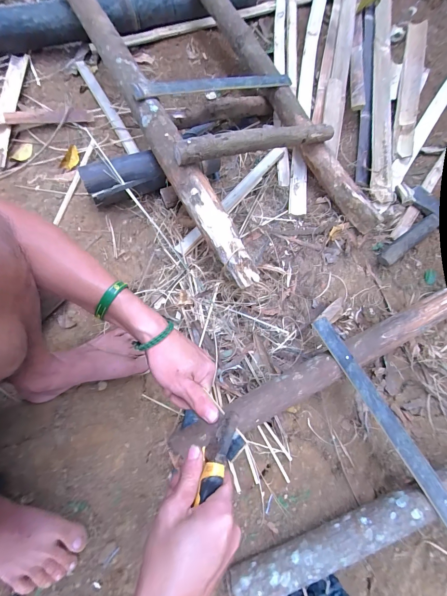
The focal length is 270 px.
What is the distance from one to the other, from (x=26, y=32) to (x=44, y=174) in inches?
18.75

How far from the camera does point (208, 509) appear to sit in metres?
0.250

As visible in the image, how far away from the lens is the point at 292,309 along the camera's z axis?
0.596m

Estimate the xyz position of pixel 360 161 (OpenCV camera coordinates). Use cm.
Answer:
(36.5, -36.3, 73.2)

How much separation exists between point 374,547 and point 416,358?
0.336m

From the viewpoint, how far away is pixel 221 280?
1.877 feet

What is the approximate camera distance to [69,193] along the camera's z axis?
26.35 inches

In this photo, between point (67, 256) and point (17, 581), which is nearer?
point (67, 256)

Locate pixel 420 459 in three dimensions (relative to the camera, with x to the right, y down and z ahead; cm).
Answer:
(30.6, 25.1, 42.7)

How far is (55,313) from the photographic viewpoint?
1.866 ft

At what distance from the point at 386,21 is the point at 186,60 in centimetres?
70.6

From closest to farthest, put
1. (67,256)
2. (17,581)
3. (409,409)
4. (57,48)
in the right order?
(67,256)
(17,581)
(409,409)
(57,48)

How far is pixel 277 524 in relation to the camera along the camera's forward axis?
1.504 feet

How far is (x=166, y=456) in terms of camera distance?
48.6 centimetres

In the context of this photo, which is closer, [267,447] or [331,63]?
[267,447]

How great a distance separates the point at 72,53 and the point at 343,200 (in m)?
0.936

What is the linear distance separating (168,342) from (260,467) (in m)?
0.331

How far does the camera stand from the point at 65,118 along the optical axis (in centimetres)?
74.8

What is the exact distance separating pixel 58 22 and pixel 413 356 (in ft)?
4.128

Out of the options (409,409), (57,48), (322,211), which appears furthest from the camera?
(57,48)

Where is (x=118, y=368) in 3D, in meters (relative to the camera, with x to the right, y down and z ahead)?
(-0.195, 0.131, 0.511)

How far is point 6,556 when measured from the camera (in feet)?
1.316

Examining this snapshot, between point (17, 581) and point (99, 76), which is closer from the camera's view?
point (17, 581)
